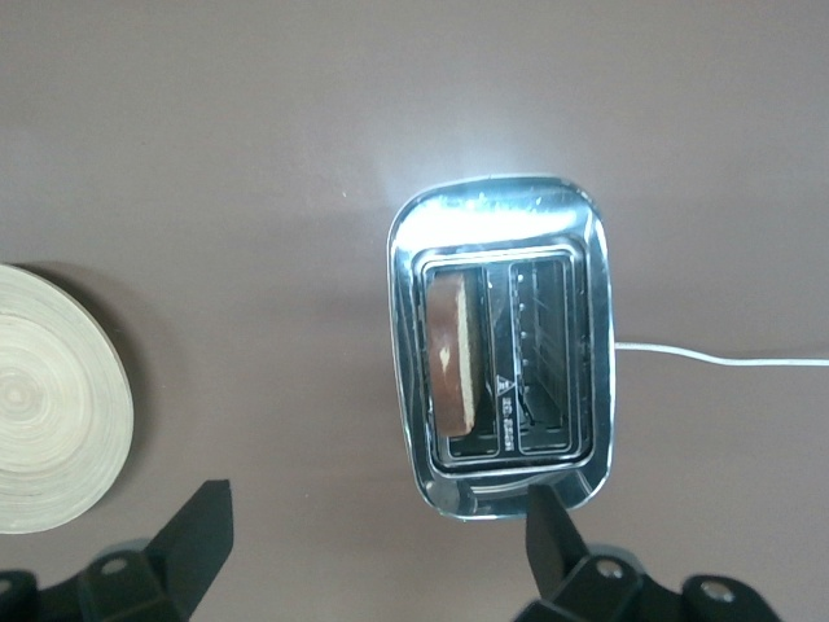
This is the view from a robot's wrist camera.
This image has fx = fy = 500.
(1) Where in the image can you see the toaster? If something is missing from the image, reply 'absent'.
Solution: <518, 233>
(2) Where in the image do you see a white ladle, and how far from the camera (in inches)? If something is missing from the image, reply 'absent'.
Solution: absent
